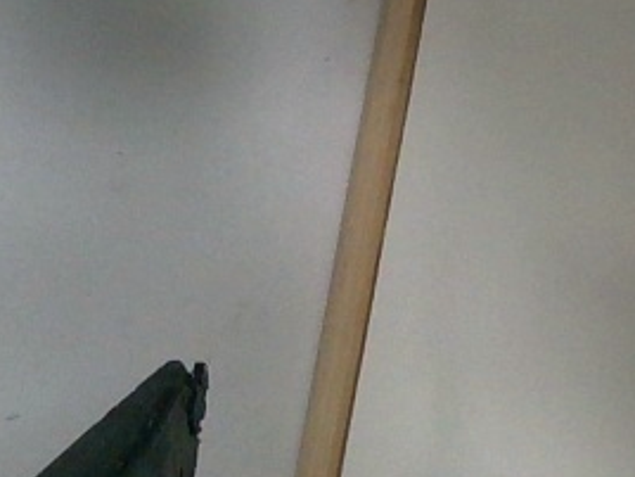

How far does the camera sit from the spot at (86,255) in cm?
20.1
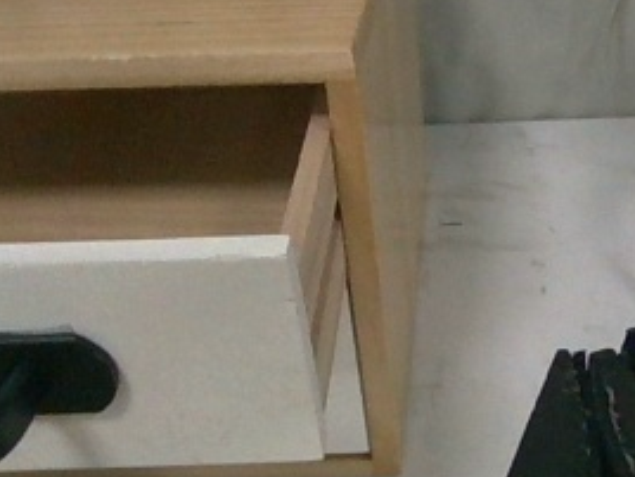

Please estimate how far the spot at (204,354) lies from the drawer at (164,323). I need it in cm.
1.4
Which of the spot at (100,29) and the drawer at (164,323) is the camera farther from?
spot at (100,29)
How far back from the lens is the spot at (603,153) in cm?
65.8
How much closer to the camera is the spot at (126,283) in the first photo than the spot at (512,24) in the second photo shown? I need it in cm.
44.7
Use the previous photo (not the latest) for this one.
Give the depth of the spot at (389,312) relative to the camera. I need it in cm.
21.5
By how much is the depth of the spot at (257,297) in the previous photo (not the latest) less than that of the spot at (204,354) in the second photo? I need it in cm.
5.1
